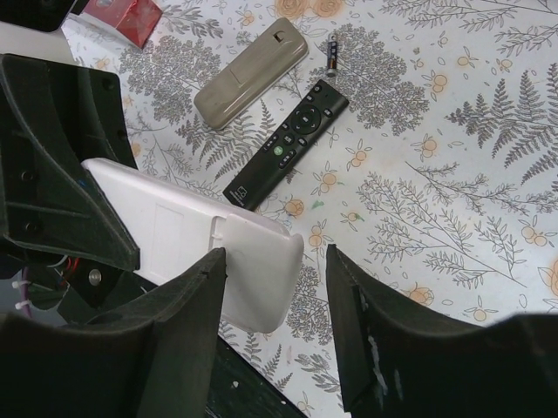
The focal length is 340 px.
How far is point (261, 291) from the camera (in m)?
0.15
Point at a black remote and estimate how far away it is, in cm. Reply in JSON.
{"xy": [324, 104], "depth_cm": 32.6}
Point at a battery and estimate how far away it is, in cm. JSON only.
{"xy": [332, 39], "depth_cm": 33.9}
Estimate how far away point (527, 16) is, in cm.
28.7
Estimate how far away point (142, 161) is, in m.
0.41
